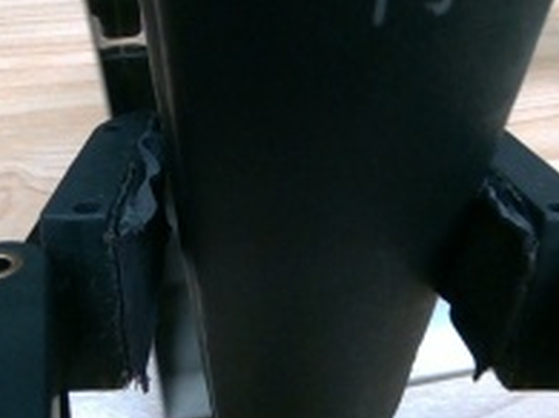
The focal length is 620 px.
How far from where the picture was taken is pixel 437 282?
0.291 ft

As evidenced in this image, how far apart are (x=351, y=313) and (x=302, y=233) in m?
0.02

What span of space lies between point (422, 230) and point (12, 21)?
198 mm

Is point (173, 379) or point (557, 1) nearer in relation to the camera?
point (173, 379)

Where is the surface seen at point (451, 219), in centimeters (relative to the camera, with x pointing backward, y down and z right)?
(-7.9, 0.1, 2.2)

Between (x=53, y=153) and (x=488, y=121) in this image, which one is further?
(x=53, y=153)

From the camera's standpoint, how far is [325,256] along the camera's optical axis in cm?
7.4

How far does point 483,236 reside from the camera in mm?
85

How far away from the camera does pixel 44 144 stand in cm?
18.2

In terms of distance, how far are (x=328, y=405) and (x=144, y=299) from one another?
3.3 centimetres

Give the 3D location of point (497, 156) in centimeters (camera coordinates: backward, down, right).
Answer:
(-9.2, -0.8, 3.2)

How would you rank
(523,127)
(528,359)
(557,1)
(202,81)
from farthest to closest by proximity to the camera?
(557,1)
(523,127)
(528,359)
(202,81)

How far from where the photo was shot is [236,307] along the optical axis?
8.2cm

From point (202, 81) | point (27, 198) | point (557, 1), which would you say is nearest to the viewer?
point (202, 81)

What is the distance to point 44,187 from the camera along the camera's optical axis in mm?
171

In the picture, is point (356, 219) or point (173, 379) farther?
point (173, 379)

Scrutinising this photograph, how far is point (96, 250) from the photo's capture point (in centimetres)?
7.3

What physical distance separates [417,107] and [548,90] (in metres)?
0.18

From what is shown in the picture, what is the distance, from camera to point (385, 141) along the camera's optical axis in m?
0.06

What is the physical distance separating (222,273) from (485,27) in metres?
0.04

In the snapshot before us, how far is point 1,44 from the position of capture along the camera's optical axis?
0.21 metres

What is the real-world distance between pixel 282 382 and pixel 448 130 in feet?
0.15

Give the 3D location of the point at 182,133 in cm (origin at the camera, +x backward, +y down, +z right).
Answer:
(-6.8, -0.8, -1.1)
